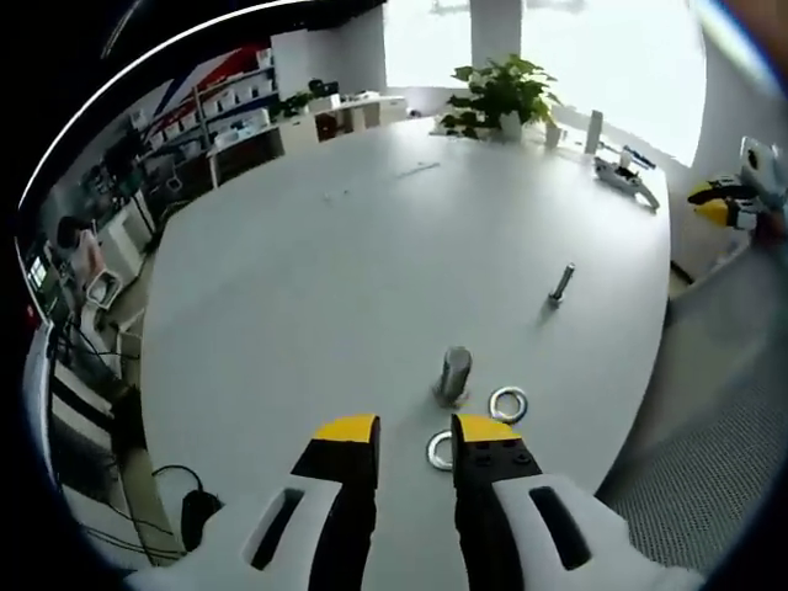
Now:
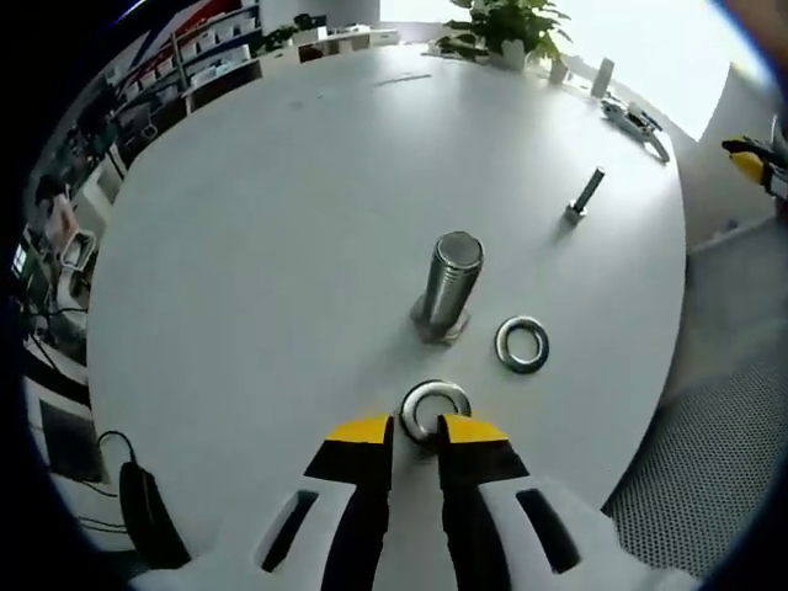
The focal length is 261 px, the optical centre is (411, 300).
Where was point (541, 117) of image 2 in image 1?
[536, 195]
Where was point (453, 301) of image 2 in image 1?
[457, 384]
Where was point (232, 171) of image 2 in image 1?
[279, 262]
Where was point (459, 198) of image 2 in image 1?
[465, 297]
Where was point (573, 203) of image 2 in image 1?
[553, 291]
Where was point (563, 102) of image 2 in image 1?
[558, 170]
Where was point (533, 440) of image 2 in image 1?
hidden
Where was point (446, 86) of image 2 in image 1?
[453, 172]
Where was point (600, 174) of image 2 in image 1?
[570, 270]
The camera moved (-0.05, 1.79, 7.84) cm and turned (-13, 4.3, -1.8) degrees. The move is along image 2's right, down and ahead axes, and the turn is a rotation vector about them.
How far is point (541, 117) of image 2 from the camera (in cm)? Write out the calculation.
Same point in image 1: (536, 195)
Lens distortion: too large to triangulate
Estimated depth ≈ 32.7 cm
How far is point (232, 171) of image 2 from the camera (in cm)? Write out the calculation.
Same point in image 1: (279, 262)
Lens distortion: too large to triangulate
Estimated depth ≈ 23.0 cm
